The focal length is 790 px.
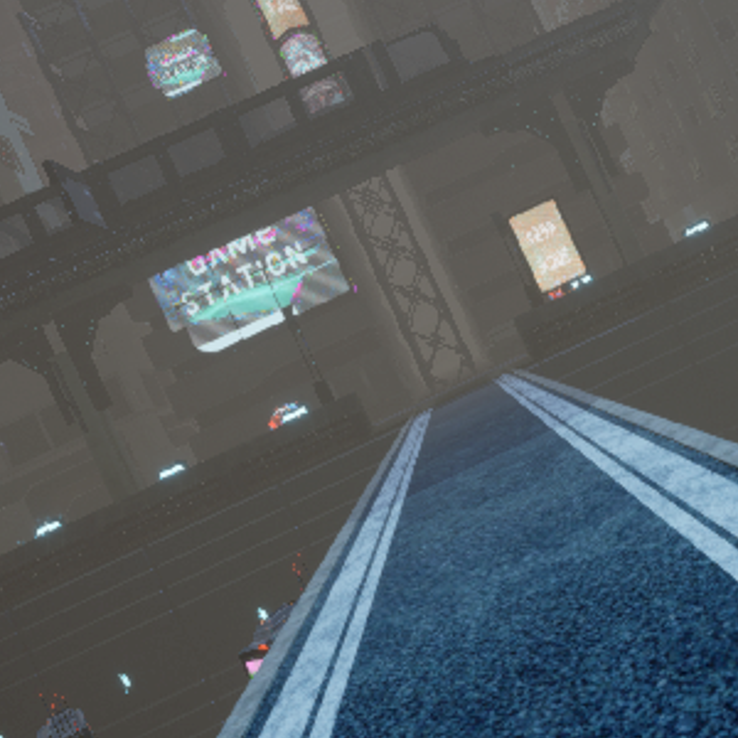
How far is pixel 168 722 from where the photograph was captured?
114 feet

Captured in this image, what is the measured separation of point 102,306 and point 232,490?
1087 centimetres

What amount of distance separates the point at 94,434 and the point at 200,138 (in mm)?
17987

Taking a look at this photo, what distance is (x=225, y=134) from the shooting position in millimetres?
34247

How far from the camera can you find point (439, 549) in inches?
349

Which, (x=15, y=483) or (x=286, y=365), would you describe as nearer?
(x=286, y=365)

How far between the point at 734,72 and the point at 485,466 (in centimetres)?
3742

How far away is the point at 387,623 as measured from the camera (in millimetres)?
7177

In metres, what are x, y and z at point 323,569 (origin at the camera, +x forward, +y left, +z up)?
(10.83, 0.51, -2.65)

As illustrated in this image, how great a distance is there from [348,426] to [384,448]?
2016 millimetres

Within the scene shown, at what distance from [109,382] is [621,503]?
4671 centimetres

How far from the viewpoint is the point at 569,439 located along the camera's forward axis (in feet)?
37.8

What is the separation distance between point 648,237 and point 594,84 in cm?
1031

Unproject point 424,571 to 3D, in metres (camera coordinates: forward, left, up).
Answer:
(8.26, -0.63, -2.09)

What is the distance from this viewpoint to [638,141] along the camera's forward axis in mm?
57027

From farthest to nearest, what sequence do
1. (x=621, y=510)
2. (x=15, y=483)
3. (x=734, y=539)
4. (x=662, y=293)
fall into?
(x=15, y=483), (x=662, y=293), (x=621, y=510), (x=734, y=539)

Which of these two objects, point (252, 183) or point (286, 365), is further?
point (286, 365)

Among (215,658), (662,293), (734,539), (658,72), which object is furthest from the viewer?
(658,72)

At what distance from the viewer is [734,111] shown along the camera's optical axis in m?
41.4

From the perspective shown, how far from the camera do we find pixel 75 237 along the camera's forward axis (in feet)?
115

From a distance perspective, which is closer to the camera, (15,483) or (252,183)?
(252,183)

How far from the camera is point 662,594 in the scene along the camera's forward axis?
15.9 feet

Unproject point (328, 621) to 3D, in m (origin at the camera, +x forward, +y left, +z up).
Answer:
(8.25, 0.34, -2.54)
